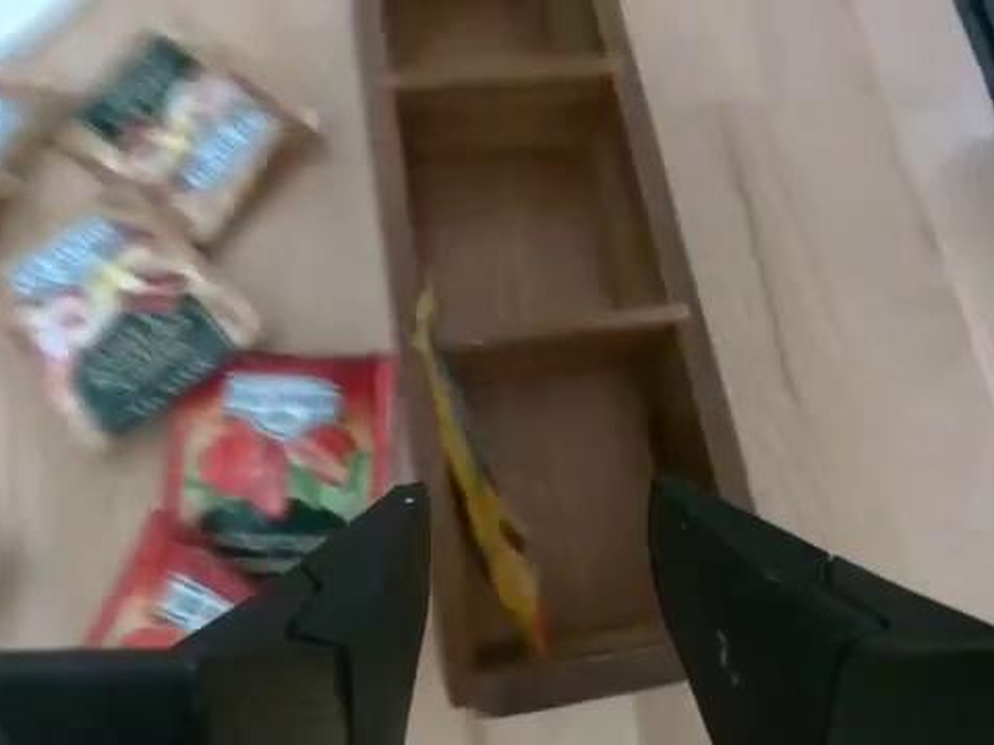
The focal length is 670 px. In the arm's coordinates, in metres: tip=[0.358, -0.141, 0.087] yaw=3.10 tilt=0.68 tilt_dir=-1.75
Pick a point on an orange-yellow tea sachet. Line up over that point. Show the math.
Orange-yellow tea sachet: at (481, 503)
Going straight down, the gripper lands at: (498, 526)
Error right in the picture ≈ -0.003 m
Error up in the picture ≈ 0.006 m
Picture right, in the arm's axes = (cos(yaw), sin(yaw)) = (cos(3.10), sin(3.10)) = (-0.999, 0.042)
Picture up, in the arm's axes = (-sin(yaw), cos(yaw)) = (-0.042, -0.999)
Move = error right × picture right + error up × picture up = -0.003 × (-0.999, 0.042) + 0.006 × (-0.042, -0.999) = (0.003, -0.006) m
Target = tip + move = (0.358, -0.141) + (0.003, -0.006) = (0.361, -0.147) m
Length of the move = √(0.003² + (-0.006)²) = 0.007 m
Lined up before the move (within 0.02 m)? 0.007 < 0.02, so yes
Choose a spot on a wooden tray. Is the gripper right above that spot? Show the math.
Wooden tray: at (634, 330)
Going straight down, the gripper lands at: (498, 526)
Error right in the picture ≈ 0.037 m
Error up in the picture ≈ 0.052 m
Picture right, in the arm's axes = (cos(yaw), sin(yaw)) = (cos(3.10), sin(3.10)) = (-0.999, 0.042)
Picture up, in the arm's axes = (-sin(yaw), cos(yaw)) = (-0.042, -0.999)
Move = error right × picture right + error up × picture up = 0.037 × (-0.999, 0.042) + 0.052 × (-0.042, -0.999) = (-0.039, -0.050) m
Target = tip + move = (0.358, -0.141) + (-0.039, -0.050) = (0.319, -0.191) m
Length of the move = √((-0.039)² + (-0.050)²) = 0.063 m
Lined up (within 0.02 m)? 0.063 ≥ 0.02, so no
